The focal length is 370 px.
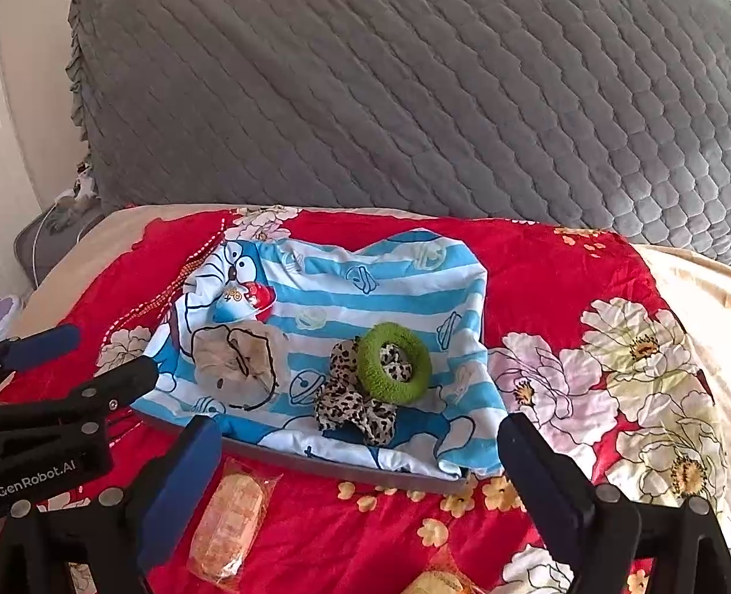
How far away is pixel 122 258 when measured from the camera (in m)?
0.495

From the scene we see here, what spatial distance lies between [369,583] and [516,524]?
11.0cm

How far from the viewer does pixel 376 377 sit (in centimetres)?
26.3

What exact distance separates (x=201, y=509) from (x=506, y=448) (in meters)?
0.254

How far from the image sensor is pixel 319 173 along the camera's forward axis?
59.4cm

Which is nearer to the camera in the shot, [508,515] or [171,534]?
[171,534]

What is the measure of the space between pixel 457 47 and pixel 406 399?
0.498 m

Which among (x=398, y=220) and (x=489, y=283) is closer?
(x=489, y=283)

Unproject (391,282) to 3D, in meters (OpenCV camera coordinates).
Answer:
(0.027, -0.015, 0.377)

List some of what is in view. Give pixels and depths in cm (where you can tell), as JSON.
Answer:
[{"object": "blue-striped cartoon cloth", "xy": [366, 287], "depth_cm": 39.7}, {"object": "green ring scrunchie", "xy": [394, 363]}, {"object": "red floral bedspread", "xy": [544, 269], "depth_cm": 40.3}, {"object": "cream scrunchie", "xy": [238, 361], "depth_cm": 30.7}, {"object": "small red-and-white egg-shaped packet", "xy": [254, 297], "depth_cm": 36.0}, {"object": "grey quilted headboard", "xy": [455, 79], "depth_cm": 47.2}]

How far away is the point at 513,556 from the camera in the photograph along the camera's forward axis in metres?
0.184

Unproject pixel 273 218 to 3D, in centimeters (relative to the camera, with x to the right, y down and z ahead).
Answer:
(-13.9, -12.0, 53.7)

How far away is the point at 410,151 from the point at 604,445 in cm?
48.5

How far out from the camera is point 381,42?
1.509 feet

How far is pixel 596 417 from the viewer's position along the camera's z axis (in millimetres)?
259

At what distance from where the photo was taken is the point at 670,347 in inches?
11.21

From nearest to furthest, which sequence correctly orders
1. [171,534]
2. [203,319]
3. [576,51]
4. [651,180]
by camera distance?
[171,534] → [203,319] → [576,51] → [651,180]

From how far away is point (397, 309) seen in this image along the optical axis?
1.247 feet
